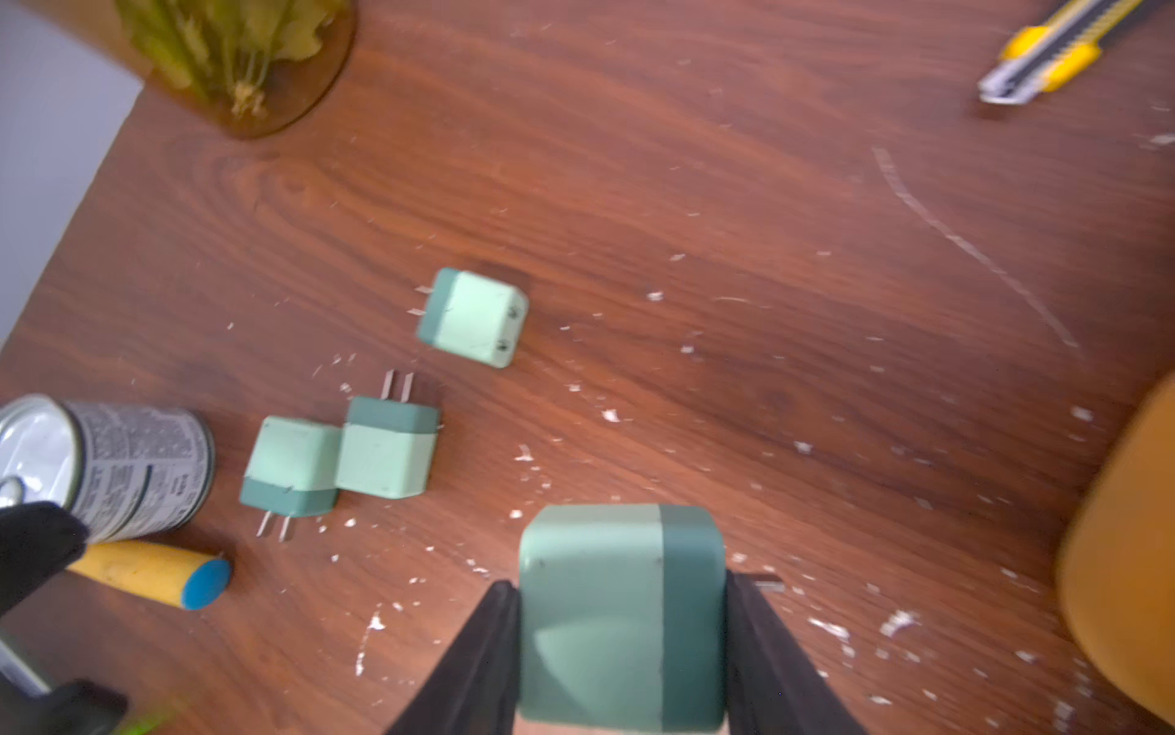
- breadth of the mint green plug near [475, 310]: 6 cm.
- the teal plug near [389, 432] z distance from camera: 23 cm.
